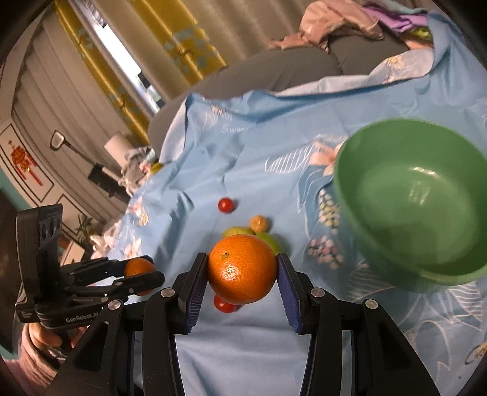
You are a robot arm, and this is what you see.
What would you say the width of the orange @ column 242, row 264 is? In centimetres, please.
4.0 centimetres.
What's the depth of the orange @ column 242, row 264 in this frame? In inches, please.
3.8 inches.
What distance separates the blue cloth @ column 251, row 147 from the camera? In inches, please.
16.6 inches.
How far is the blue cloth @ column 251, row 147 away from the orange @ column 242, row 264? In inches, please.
14.4 inches.
